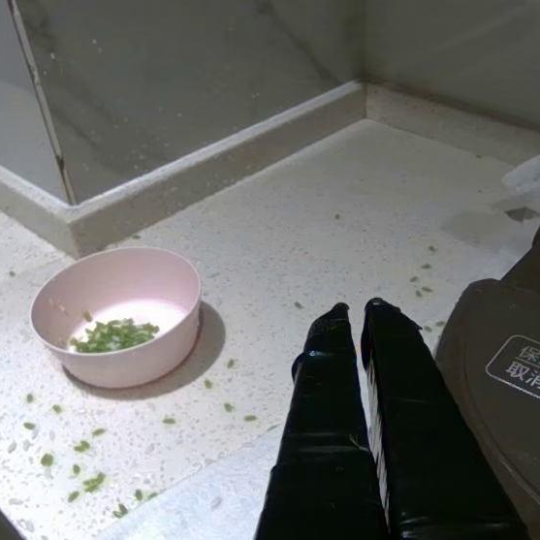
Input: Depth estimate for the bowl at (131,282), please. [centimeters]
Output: approx. 48.0 centimeters
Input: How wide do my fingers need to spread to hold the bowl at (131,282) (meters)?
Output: approx. 0.120 meters
